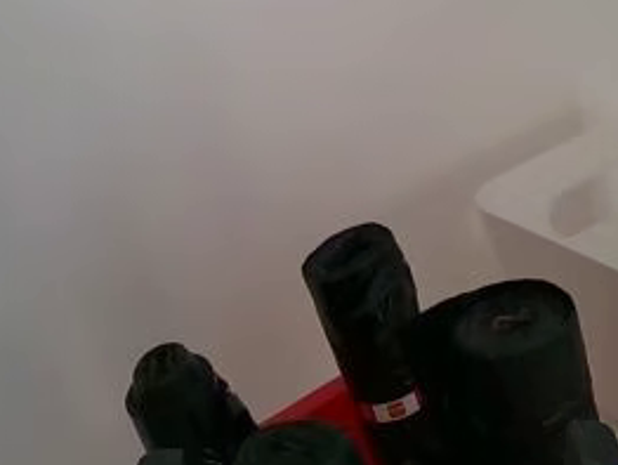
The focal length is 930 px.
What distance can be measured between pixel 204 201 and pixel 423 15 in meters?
0.18

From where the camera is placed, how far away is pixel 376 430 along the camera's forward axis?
43.2 centimetres

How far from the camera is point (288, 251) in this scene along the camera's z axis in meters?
0.57

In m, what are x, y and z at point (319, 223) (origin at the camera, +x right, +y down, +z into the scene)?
(0.007, -0.006, 0.578)

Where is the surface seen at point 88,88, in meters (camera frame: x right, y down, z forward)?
(-0.117, -0.077, 0.496)

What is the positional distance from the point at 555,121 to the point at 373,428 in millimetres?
303

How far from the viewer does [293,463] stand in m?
0.29

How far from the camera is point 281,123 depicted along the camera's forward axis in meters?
0.55

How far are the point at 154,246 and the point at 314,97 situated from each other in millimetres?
129

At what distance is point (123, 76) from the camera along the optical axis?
0.50 m

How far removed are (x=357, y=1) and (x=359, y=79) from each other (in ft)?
0.15

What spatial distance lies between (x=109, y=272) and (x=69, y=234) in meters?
0.03

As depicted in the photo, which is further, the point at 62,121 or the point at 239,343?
the point at 239,343

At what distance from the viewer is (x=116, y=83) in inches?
19.74

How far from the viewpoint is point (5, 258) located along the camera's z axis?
1.634 ft

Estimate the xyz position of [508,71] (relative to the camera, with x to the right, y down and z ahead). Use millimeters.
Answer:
(134, -108, 614)

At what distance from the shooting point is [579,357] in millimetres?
322

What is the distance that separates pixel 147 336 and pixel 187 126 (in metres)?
0.12

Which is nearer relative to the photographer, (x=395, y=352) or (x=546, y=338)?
(x=546, y=338)

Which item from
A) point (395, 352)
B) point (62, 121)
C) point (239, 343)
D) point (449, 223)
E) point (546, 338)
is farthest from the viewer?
point (449, 223)

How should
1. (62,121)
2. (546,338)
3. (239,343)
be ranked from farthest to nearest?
1. (239,343)
2. (62,121)
3. (546,338)

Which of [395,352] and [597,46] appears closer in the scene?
[395,352]

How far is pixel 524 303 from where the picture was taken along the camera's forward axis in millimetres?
334
